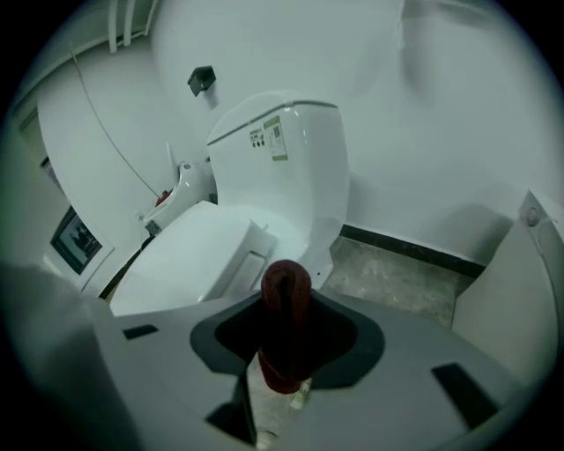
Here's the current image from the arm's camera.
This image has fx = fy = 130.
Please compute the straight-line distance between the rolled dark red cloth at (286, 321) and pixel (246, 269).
That's roughly 11 cm.
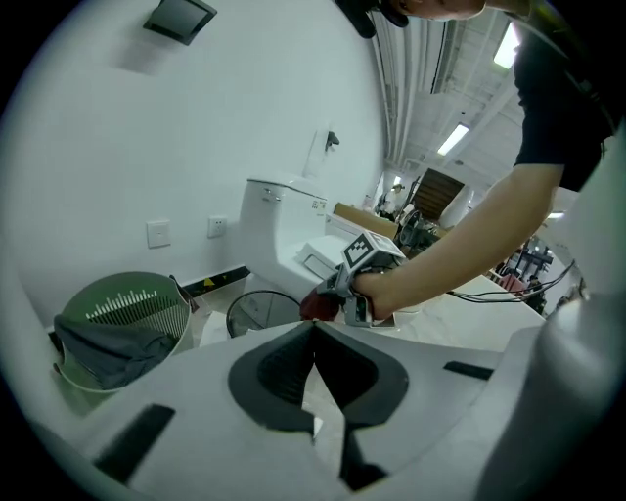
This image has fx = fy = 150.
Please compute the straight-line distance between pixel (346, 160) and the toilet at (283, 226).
That's roughly 152 cm.
